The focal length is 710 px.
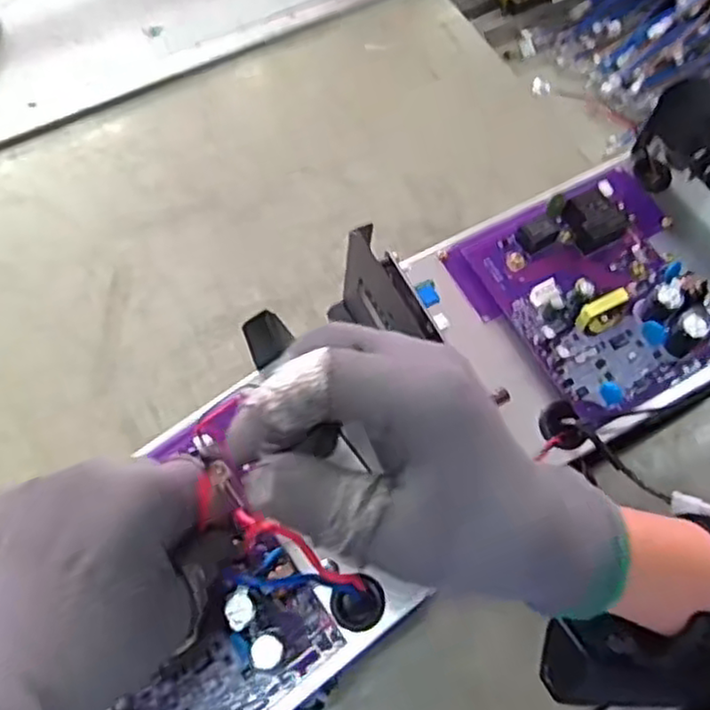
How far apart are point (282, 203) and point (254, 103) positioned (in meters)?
0.11

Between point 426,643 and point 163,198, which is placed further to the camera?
point 163,198

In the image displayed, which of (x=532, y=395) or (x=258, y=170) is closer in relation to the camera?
(x=532, y=395)

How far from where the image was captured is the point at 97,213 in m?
0.59

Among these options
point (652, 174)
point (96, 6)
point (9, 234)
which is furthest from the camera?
point (96, 6)

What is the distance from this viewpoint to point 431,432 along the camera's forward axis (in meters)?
0.24

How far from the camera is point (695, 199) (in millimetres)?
441

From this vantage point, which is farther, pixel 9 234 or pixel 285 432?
pixel 9 234

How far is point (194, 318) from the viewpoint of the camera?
560mm

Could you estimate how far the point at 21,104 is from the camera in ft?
2.07

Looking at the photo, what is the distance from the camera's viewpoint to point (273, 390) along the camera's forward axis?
239mm

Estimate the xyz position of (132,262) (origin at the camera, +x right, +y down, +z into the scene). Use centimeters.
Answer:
(-18.1, -7.6, 57.4)

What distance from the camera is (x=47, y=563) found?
9.59 inches

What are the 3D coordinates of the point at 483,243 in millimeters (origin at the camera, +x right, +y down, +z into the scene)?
(76, -67, 415)

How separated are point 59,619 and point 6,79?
1.881 feet

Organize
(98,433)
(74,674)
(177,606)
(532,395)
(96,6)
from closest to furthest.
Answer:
(74,674) < (177,606) < (532,395) < (98,433) < (96,6)

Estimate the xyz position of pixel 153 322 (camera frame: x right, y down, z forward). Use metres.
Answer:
(-0.159, -0.027, 0.557)

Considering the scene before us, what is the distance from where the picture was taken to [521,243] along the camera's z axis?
415mm

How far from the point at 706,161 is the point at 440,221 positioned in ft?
0.80

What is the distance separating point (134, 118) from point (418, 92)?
26.1 cm

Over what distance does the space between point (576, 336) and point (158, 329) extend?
322mm

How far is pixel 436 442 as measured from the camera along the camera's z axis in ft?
0.79

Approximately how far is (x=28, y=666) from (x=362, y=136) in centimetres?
50.5
